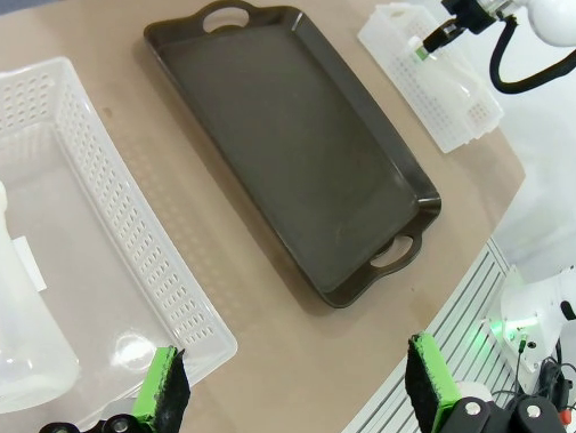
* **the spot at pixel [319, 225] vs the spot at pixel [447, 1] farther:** The spot at pixel [447, 1]
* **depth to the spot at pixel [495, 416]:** 91 mm
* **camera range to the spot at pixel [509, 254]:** 1626 mm
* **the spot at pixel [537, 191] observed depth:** 1442 mm
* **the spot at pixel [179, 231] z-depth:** 381 mm
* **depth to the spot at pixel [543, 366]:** 907 mm
